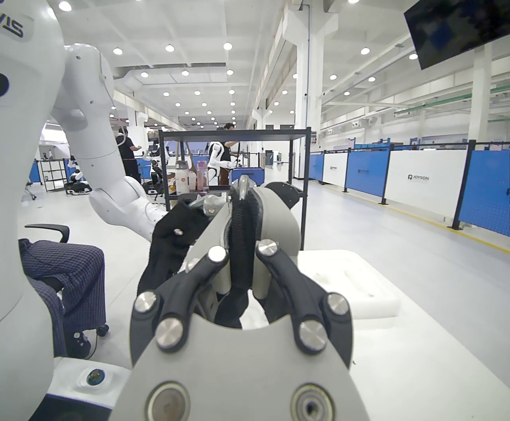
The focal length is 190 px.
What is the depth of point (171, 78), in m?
6.595
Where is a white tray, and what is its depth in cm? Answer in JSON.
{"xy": [351, 279], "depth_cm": 48.4}
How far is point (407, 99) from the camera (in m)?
5.280
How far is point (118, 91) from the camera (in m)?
6.486
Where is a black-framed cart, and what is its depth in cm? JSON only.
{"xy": [234, 134], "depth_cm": 94.8}
